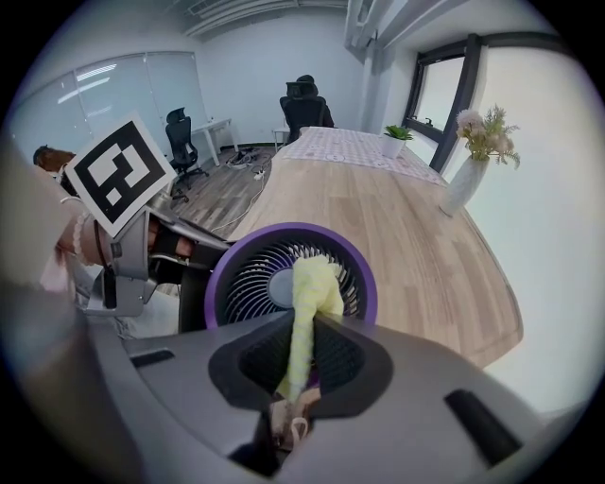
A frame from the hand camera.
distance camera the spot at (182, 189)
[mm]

1868 millimeters

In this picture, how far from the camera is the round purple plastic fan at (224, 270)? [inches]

5.0 inches

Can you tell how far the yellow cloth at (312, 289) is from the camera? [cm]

10.3 centimeters

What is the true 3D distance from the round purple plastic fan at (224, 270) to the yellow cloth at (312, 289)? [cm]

8.9 centimeters

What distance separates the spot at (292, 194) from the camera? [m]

0.351 meters

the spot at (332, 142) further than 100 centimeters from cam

No

